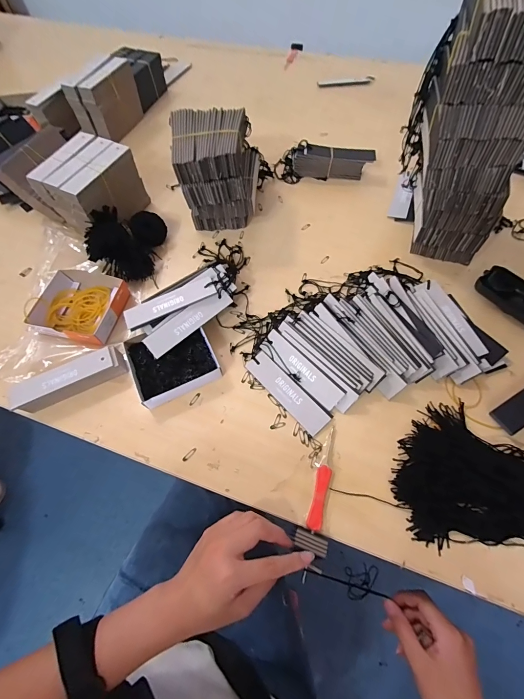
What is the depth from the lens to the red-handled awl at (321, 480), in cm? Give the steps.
Edges: (332, 427), (312, 531)
Physical size across the view ≈ 11.9 cm
Size in the image = √((332 − 312)² + (531 − 427)²) = 106 px
Focal length ≈ 320 px
Distance from the camera = focal length × physical size / size in the image = 320 × 11.9 / 106 = 35.9 cm
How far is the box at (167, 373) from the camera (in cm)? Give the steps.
Edges: (133, 378), (212, 349)
Physical size across the view ≈ 11.2 cm
Size in the image = √((212 − 133)² + (378 − 349)²) = 84 px
Distance from the camera = focal length × physical size / size in the image = 320 × 11.2 / 84 = 42.7 cm
